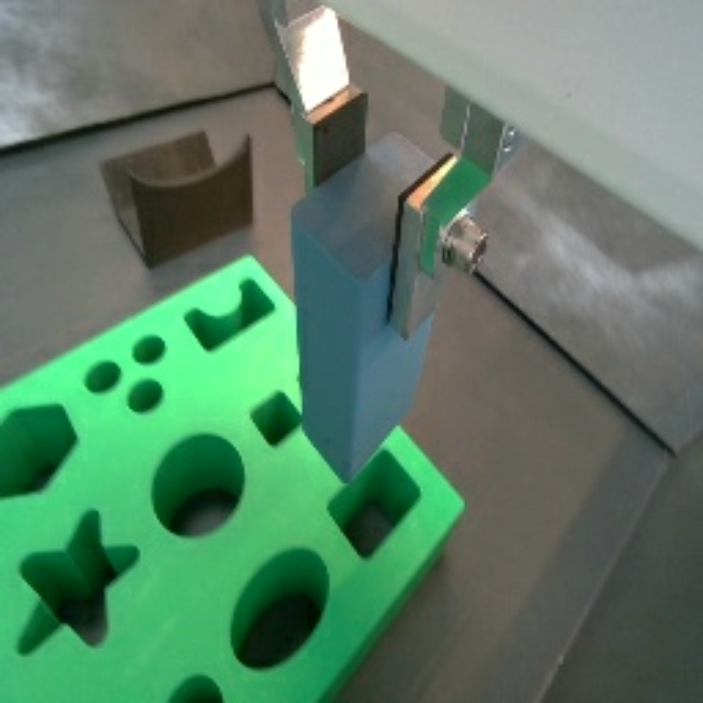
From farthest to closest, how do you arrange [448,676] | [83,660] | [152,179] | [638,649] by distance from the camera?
[152,179] > [448,676] > [638,649] > [83,660]

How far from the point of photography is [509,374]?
399 millimetres

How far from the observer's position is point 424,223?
0.11 meters

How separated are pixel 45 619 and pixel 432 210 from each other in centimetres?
24.0

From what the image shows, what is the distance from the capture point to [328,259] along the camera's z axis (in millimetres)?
123

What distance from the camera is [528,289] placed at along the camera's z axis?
442 millimetres

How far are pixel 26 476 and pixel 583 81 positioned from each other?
1.126 feet

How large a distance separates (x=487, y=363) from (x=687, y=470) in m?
0.16

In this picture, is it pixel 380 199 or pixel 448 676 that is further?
pixel 448 676

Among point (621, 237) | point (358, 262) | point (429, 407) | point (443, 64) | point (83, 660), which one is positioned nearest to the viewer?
point (443, 64)

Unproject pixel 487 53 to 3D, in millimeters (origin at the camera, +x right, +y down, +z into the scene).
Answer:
(23, -36, 68)

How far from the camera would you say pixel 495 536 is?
309mm

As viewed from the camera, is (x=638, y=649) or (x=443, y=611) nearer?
(x=638, y=649)

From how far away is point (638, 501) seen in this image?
0.34 meters

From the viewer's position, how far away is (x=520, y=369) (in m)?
0.40

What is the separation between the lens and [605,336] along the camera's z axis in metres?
0.40

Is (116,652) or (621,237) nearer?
(116,652)

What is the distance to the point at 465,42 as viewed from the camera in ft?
0.23

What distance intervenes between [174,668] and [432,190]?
0.20 m

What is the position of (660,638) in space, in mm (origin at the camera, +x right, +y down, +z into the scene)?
(164, 110, 221)

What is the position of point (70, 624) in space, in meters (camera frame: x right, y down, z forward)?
(-0.158, 0.118, 0.247)

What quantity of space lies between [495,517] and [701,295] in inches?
9.53

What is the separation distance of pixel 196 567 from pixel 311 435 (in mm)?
89
